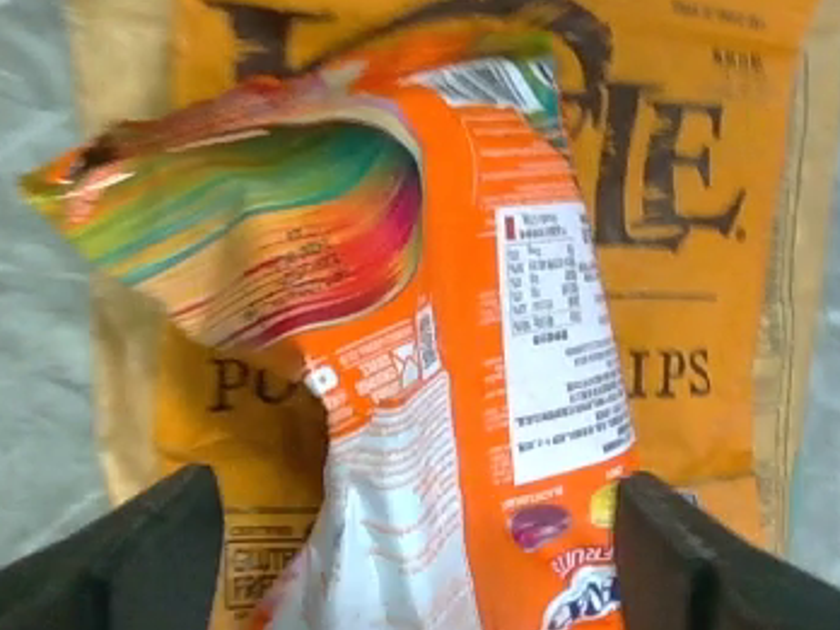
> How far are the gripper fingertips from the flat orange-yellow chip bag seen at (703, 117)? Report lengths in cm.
approx. 15.4 cm
